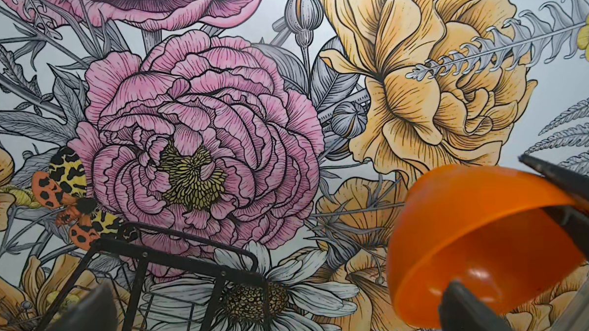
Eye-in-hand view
Determine the left-right offset of the orange bowl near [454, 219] from the fingertips. [millimeters] A rough figure will do. Answer in JSON. Count right as positive. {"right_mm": 86}
how far till the fingertips are even with the orange bowl
[millimeters] A rough figure will do. Answer in JSON. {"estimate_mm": 60}
